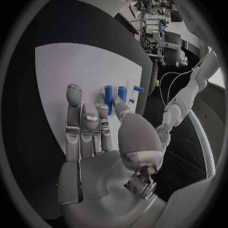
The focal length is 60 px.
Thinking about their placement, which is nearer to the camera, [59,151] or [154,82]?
[59,151]

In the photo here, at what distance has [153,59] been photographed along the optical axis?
0.977m

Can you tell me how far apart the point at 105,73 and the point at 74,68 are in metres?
0.070

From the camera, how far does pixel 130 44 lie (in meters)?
0.172

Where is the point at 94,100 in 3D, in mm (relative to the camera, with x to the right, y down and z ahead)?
(-39, -24, 135)

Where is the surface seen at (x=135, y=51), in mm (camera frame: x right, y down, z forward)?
(95, -207, 207)

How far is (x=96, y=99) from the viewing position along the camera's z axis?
139 mm

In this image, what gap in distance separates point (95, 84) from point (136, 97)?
0.301m

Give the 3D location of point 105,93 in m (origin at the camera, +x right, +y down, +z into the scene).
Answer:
(-0.015, -0.036, 0.135)

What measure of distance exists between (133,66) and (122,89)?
14.0 centimetres

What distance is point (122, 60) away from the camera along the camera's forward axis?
167mm

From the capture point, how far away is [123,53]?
0.161 metres

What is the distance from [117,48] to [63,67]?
0.140 meters

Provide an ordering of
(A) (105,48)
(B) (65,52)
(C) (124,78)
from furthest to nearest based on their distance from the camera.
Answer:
(C) (124,78), (A) (105,48), (B) (65,52)

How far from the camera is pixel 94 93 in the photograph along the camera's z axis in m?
0.131

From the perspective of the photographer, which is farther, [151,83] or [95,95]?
[151,83]

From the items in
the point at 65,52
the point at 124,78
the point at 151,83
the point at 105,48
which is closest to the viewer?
the point at 65,52

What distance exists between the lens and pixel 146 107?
186.3cm

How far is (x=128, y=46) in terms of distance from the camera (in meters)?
0.170

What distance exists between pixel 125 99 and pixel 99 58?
4.22 inches

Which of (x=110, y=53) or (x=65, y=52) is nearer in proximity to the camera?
(x=65, y=52)

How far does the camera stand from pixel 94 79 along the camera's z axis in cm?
11.9

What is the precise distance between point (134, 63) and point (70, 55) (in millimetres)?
240
